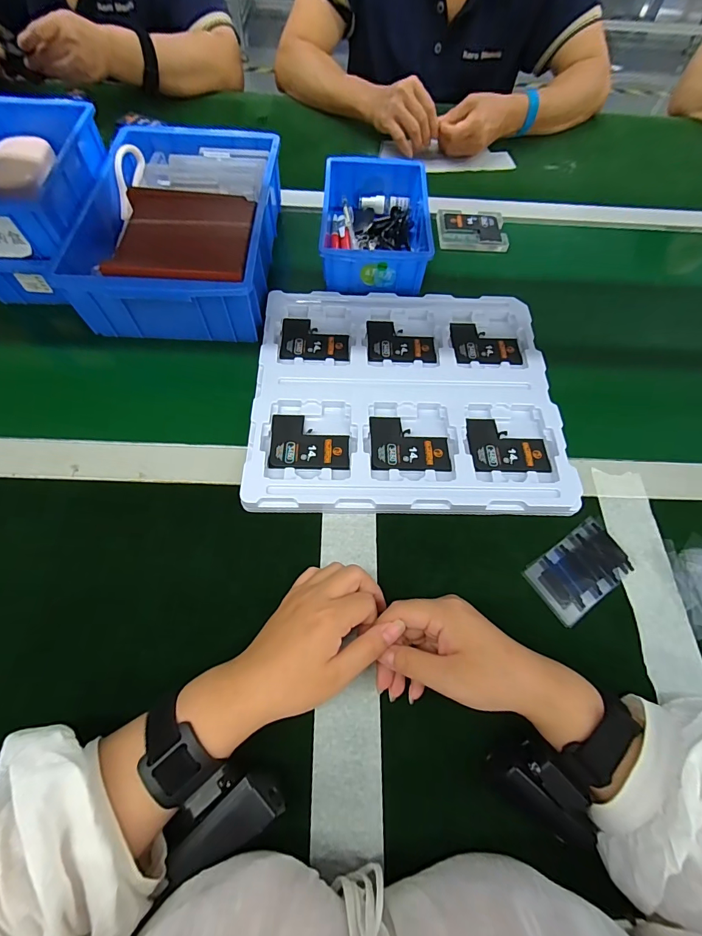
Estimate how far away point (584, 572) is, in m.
0.354
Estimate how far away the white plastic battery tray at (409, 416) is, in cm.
42.3
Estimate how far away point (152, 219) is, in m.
0.448
